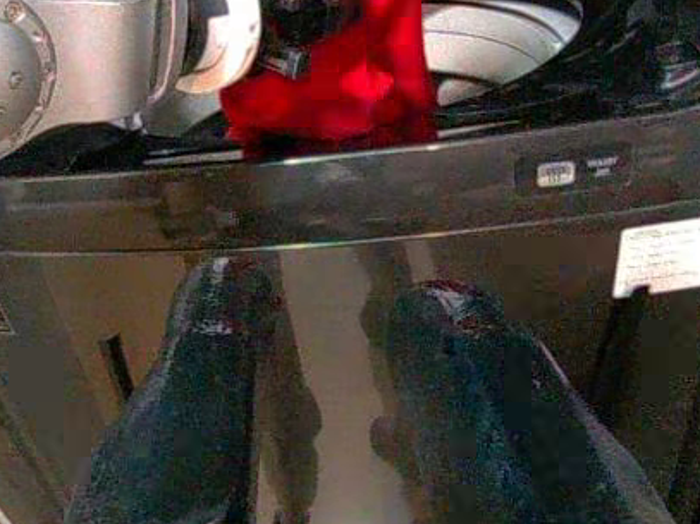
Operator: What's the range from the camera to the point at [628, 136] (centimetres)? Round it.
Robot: 34cm
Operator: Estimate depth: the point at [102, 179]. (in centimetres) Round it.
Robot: 38cm
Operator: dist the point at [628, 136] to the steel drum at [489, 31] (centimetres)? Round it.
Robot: 31cm
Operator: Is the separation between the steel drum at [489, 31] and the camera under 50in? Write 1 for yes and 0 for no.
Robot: 1
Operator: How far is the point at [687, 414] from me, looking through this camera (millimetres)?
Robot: 451mm
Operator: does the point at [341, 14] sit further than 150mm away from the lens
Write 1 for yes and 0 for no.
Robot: 1
